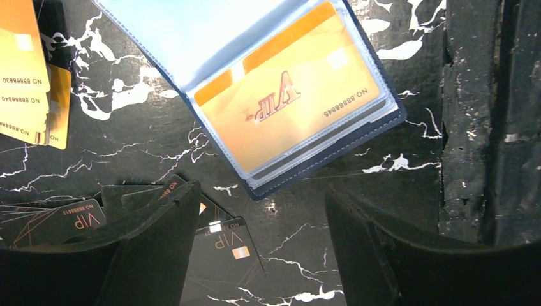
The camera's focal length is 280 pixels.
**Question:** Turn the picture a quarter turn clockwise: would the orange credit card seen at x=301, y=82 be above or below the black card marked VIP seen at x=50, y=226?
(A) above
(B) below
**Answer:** (B) below

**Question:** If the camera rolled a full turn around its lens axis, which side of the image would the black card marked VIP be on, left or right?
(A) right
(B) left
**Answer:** (B) left

